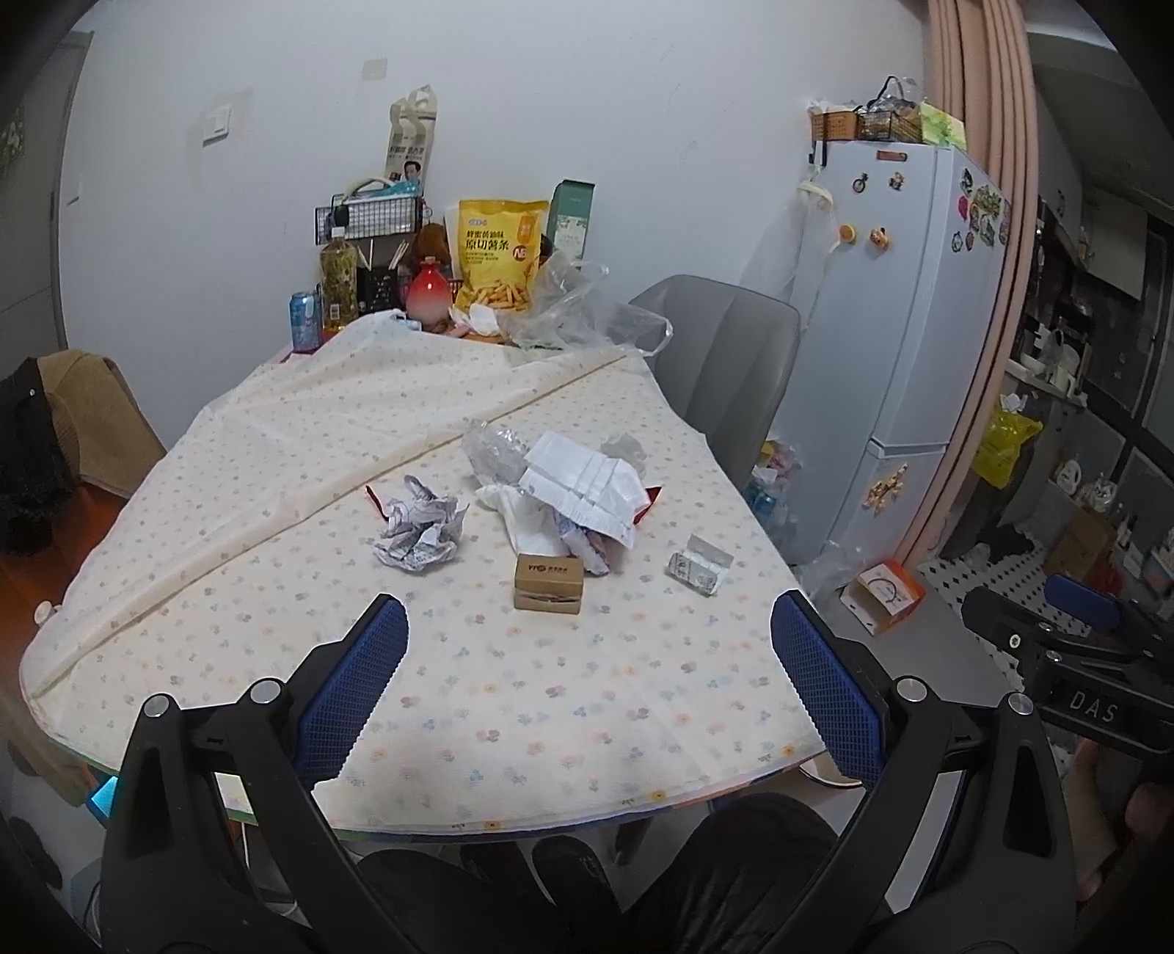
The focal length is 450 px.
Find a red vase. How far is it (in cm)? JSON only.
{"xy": [430, 296], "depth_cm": 86.4}
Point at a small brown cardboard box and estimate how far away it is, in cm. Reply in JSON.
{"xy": [548, 584], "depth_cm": 29.4}
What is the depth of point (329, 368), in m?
0.578
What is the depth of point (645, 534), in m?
0.397
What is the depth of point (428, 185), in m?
0.944
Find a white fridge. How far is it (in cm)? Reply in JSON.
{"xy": [899, 306], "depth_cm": 91.8}
